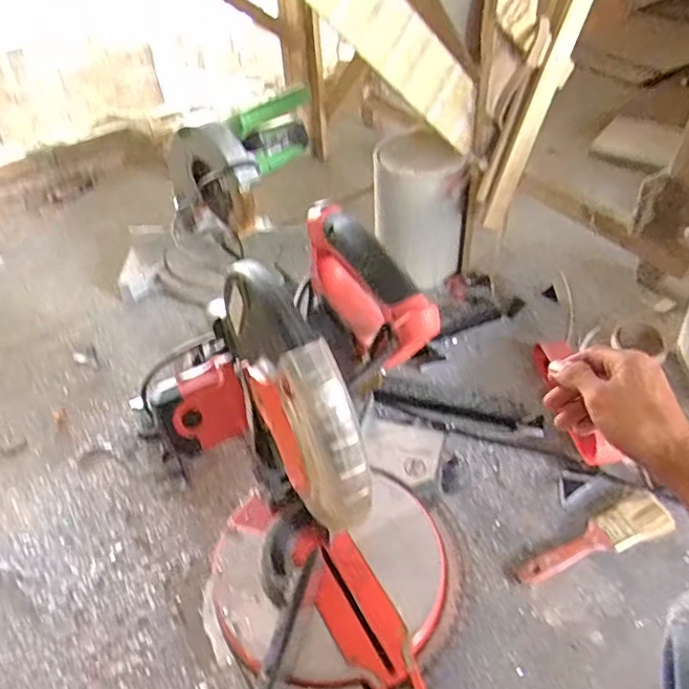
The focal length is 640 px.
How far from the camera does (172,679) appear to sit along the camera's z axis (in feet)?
2.36

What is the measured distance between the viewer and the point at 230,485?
89.6 centimetres

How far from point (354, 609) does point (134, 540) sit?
0.32 m

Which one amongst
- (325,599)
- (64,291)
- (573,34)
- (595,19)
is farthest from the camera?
(595,19)

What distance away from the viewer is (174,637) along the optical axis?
0.75 meters

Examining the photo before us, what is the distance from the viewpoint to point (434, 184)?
1041 millimetres

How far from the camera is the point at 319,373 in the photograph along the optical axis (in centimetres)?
48.2

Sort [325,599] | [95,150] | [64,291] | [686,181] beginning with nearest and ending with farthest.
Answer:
[325,599]
[686,181]
[64,291]
[95,150]

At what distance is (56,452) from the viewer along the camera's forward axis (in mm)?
944

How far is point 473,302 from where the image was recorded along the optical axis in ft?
3.76

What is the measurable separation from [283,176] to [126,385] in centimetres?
71.5

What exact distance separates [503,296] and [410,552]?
556mm

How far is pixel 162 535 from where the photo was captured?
0.84 metres

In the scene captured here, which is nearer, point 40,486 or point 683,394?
point 40,486

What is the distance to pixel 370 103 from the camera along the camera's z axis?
154.0cm

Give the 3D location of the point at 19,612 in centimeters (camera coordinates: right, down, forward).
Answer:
(-39.6, 32.6, 77.7)

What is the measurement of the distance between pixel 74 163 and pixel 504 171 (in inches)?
37.65

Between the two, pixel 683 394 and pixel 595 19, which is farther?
pixel 595 19

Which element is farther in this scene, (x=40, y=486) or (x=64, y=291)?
(x=64, y=291)

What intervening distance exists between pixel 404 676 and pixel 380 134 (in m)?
1.29

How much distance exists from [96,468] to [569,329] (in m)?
0.78

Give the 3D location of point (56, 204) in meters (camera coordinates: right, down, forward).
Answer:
(-0.637, -0.309, 1.408)

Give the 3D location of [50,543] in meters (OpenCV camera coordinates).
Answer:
(-0.387, 0.263, 0.840)
